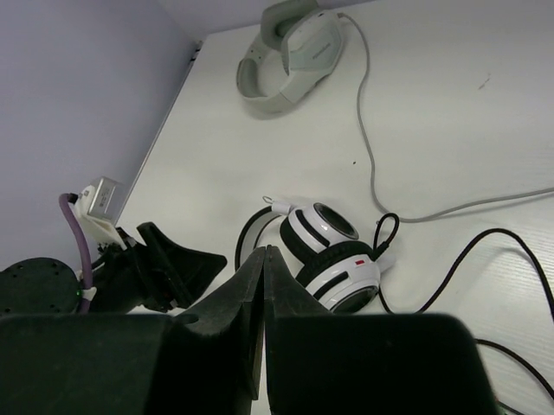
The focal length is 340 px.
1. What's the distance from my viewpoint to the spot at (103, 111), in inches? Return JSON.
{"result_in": 29.8}
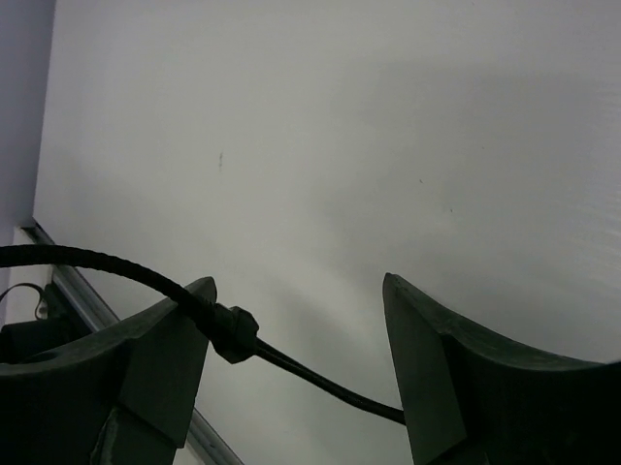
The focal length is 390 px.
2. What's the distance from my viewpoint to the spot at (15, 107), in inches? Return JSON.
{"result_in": 21.6}
